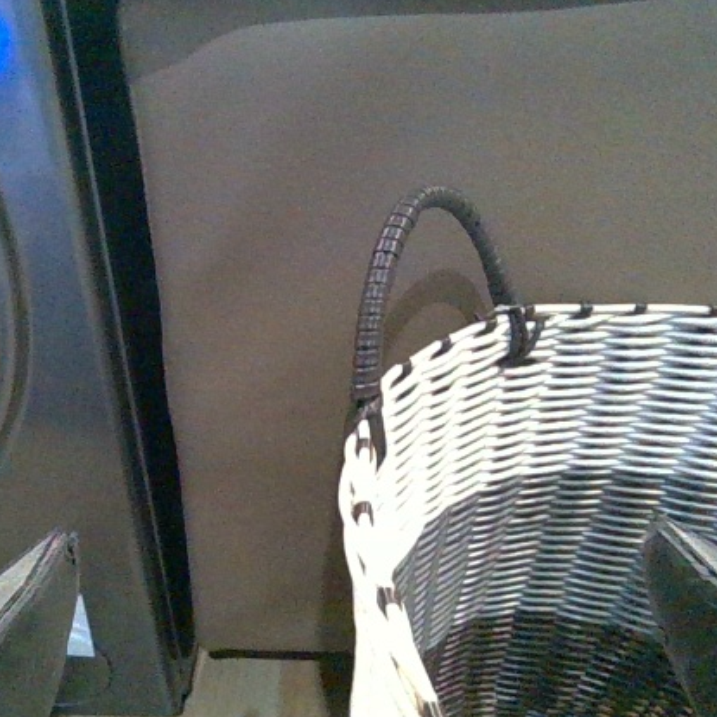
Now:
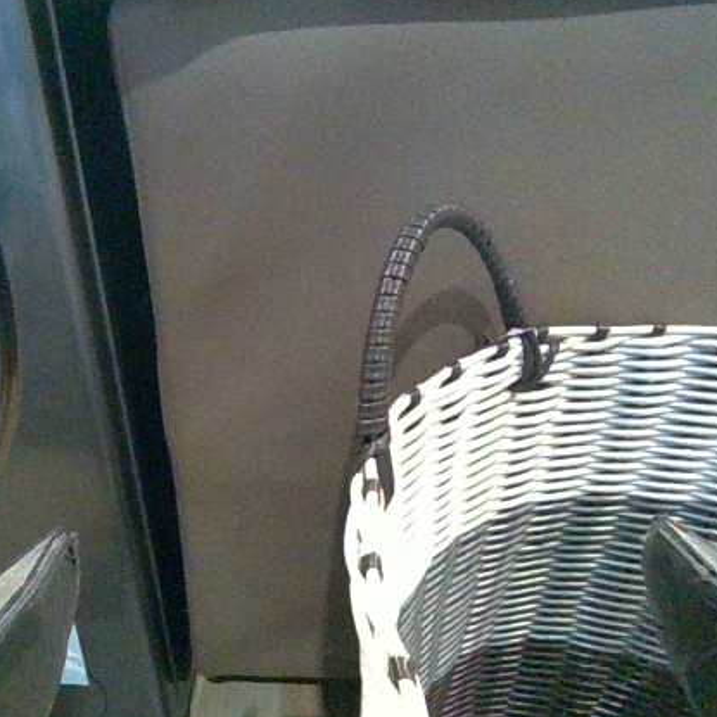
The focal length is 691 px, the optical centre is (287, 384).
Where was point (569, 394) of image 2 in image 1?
[555, 370]
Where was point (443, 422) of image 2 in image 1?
[433, 393]
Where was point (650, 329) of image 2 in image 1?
[632, 307]
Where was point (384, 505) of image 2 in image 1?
[376, 464]
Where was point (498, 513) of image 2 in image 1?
[488, 485]
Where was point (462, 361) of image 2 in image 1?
[451, 336]
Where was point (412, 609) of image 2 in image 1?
[405, 574]
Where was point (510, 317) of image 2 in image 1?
[498, 295]
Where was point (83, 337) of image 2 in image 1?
[91, 316]
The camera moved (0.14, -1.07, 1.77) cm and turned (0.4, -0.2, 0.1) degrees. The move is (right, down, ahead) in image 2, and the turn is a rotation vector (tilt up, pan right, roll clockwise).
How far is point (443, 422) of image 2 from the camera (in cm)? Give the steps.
Same point in image 1: (433, 393)
Lens distortion: small
With the camera's turn undone = (433, 393) rotated by (-0.4, 0.2, -0.1) degrees = (436, 398)
Parallax in y = 398 - 422 = -24 px
Pixels from centre = 398 - 384 = 14 px
Depth = (focal length * move down - pixels from centre * move ahead) / parallax = (691 * (-1.07) - 14 * 1.77) / (-24) = (-739.37 - 24.78) / (-24) = -764.15 / (-24) = 31.8 cm
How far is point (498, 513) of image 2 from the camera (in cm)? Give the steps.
Same point in image 1: (488, 485)
Lens distortion: small
With the camera's turn undone = (488, 485) rotated by (-0.4, 0.2, -0.1) degrees = (491, 490)
Parallax in y = 490 - 513 = -23 px
Pixels from centre = 490 - 384 = 106 px
Depth = (focal length * move down - pixels from centre * move ahead) / parallax = (691 * (-1.07) - 106 * 1.77) / (-23) = (-739.37 - 187.62) / (-23) = -926.99 / (-23) = 40.3 cm
